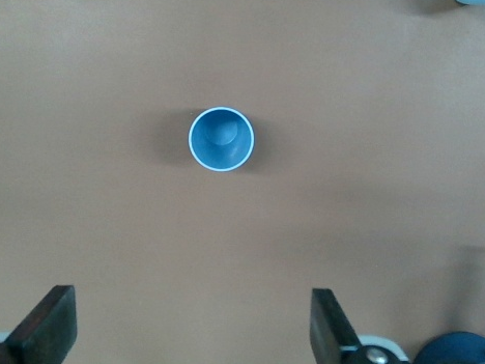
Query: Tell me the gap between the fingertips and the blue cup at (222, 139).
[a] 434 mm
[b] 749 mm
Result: a
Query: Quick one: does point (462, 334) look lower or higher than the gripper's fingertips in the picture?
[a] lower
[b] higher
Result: a
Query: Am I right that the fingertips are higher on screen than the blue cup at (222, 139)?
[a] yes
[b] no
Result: b
